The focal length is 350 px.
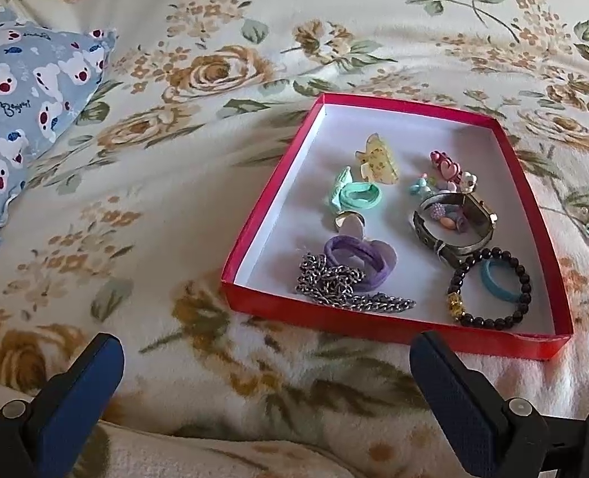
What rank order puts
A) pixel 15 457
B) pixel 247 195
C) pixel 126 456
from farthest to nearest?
pixel 247 195 → pixel 126 456 → pixel 15 457

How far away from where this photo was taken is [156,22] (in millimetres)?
505

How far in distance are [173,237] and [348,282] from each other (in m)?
0.155

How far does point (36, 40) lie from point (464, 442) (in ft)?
2.346

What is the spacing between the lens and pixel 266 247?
0.249 metres

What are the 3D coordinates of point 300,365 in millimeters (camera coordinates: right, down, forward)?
(5, 74, 194)

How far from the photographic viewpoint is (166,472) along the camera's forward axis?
120mm

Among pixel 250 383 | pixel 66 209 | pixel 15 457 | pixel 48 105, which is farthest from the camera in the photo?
pixel 48 105

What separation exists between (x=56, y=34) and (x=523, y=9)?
2.949ft

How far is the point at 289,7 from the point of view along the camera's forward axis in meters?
0.489

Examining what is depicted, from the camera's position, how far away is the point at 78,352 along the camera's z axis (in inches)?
7.98

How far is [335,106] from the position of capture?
0.386 meters

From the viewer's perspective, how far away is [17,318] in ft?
0.751

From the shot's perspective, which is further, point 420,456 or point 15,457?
point 420,456

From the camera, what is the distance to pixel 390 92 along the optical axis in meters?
0.456

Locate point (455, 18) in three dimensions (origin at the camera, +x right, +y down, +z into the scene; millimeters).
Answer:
(296, -388, 475)

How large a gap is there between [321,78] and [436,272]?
39.2 cm

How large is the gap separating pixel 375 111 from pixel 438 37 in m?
0.289

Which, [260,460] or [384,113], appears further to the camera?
[384,113]

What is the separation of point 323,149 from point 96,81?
1.637ft

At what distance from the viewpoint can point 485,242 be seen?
0.229m

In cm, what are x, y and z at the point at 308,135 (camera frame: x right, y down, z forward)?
(1.5, -10.4, 34.0)
